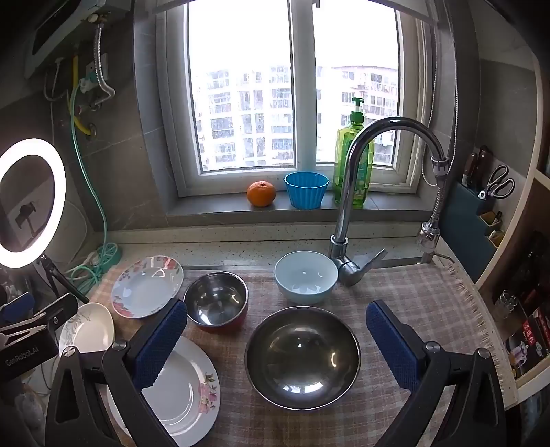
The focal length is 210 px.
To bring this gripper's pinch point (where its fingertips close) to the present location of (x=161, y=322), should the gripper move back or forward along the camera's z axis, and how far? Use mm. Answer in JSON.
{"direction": "back", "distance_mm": 48}

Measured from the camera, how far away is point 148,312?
13.29 inches

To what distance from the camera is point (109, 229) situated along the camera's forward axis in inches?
22.34

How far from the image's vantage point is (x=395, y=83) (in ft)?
1.484

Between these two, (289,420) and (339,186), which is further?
(339,186)

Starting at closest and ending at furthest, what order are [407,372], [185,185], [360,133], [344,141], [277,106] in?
[407,372]
[360,133]
[344,141]
[277,106]
[185,185]

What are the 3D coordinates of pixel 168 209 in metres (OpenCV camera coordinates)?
(-0.313, -0.083, 0.559)

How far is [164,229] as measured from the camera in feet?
1.839

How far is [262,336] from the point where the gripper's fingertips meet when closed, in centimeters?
16.4

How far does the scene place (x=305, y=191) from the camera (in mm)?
487

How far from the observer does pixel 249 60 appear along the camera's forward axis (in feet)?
1.382

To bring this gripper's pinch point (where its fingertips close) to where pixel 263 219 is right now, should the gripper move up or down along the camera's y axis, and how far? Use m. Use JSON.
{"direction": "up", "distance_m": 0.086}

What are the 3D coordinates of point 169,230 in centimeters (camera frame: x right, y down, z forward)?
(-30.7, -2.1, 56.0)

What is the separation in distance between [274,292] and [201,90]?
56.2 cm

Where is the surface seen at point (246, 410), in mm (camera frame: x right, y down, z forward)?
(-41, 242, 223)

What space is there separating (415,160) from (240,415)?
78.4 centimetres

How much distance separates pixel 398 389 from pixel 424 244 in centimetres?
27.4

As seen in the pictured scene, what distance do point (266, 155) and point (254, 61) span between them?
0.292m

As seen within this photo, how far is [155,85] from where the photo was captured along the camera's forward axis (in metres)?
0.396

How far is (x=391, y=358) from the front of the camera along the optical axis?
75 mm

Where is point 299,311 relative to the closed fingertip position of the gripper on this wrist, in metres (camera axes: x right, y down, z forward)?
(0.031, 0.065, 0.151)

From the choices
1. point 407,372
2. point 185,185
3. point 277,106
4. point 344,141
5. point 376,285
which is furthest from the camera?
point 185,185

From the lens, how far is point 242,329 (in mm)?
331

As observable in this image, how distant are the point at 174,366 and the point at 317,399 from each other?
0.222m

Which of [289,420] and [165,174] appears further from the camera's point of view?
[165,174]

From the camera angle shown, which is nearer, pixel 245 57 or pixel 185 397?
pixel 185 397

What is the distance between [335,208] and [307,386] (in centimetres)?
42.8
